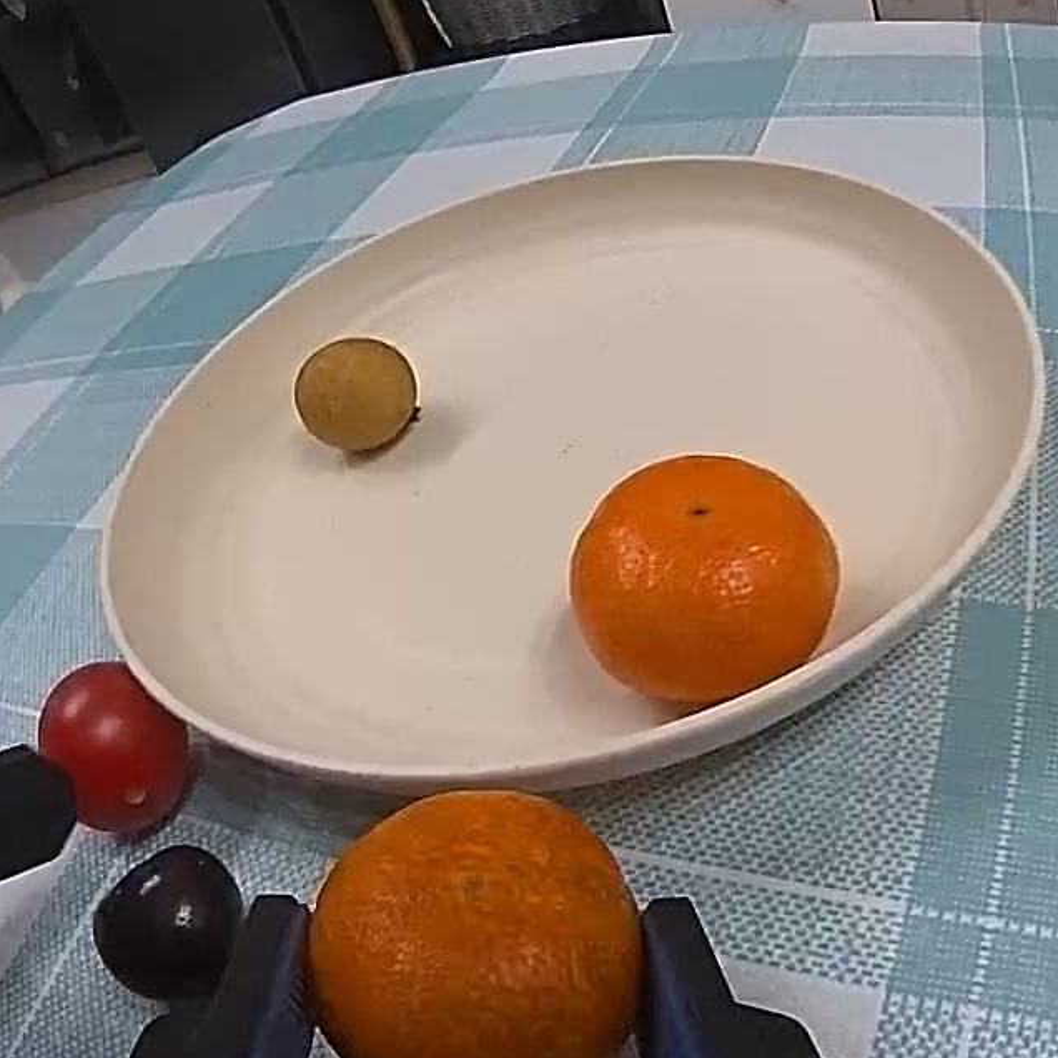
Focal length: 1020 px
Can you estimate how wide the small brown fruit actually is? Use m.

0.029

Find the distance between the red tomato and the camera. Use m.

0.177

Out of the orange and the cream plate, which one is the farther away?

cream plate

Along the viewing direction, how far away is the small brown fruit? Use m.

0.229

